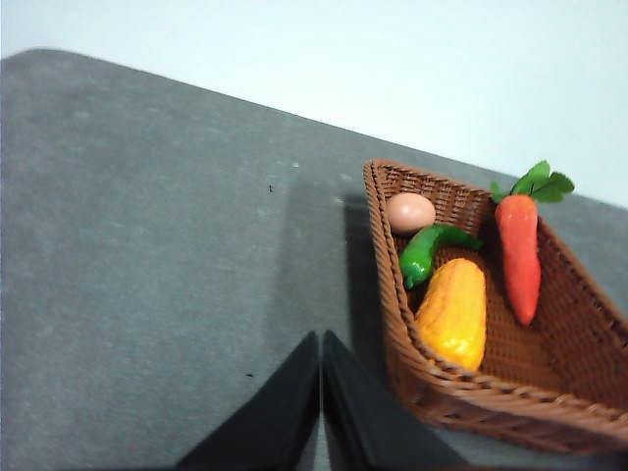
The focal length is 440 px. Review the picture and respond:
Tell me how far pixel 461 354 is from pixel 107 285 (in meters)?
0.23

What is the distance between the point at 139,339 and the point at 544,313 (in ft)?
1.05

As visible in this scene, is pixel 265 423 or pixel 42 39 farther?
pixel 42 39

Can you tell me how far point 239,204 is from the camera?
43.1 centimetres

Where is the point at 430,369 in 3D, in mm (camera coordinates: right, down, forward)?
(55, 67, 224)

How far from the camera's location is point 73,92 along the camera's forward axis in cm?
52.9

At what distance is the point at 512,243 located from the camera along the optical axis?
16.54 inches

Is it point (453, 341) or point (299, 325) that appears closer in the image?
point (453, 341)

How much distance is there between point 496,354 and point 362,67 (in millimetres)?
501

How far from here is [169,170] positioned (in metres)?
0.45

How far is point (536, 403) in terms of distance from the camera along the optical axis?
0.743 ft

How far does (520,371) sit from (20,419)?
12.28 inches

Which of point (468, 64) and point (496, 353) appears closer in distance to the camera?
point (496, 353)

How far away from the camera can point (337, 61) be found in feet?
2.24

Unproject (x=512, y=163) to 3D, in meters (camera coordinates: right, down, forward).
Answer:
(0.337, -0.128, 0.788)

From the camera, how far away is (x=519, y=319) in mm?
376

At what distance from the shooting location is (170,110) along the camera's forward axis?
57.7cm

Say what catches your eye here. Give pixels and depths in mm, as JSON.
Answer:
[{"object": "orange-yellow corn", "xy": [454, 312], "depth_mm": 287}, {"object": "brown wicker basket", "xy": [580, 339], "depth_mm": 344}, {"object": "green pepper", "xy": [427, 252], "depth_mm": 374}, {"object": "red-orange carrot", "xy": [520, 254], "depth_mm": 410}, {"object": "pinkish egg", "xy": [410, 211], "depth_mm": 432}]
